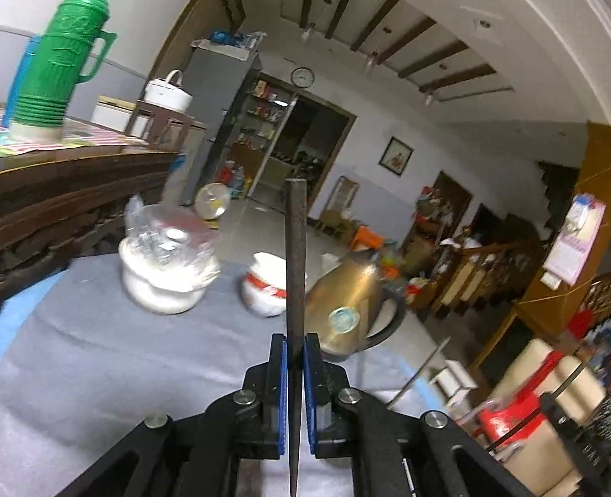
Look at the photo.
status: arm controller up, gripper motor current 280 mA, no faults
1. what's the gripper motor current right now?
The gripper motor current is 280 mA.
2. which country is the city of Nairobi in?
Kenya
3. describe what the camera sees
A gripper points over a cloth-covered table with kitchenware on it, in a cluttered home with a staircase and a back room behind.
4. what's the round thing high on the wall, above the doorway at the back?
a clock
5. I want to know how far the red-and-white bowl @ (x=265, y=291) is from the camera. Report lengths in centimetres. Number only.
53.6
